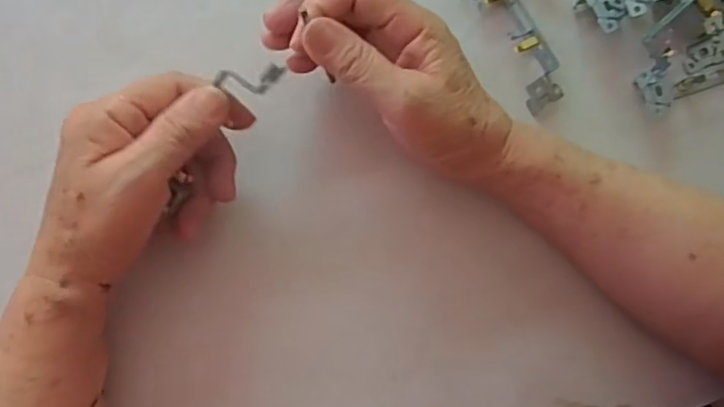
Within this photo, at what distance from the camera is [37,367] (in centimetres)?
31.9

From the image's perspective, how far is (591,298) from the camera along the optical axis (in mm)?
377

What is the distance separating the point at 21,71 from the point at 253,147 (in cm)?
16.0

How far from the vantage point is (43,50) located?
0.399 meters

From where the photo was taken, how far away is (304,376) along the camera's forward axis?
0.379 metres

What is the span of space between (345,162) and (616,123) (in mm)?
186

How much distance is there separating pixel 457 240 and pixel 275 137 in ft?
0.426

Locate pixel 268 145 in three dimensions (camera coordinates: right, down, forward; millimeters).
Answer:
(-54, -35, 368)

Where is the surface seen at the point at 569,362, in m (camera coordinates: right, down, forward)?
(0.136, 0.103, 0.386)

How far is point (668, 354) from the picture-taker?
37.5 cm

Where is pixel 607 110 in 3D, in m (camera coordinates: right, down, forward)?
(0.169, -0.064, 0.396)

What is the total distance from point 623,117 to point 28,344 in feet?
1.224

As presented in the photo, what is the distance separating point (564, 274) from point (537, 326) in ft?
0.123

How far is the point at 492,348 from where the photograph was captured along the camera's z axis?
1.269ft

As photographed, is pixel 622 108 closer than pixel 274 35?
No

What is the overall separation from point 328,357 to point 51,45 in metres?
0.263

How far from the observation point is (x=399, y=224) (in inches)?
15.14

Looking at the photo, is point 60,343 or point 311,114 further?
point 311,114

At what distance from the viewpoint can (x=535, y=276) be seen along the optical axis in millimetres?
380

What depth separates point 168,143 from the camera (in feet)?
1.018

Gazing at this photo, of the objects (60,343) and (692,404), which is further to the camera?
(692,404)
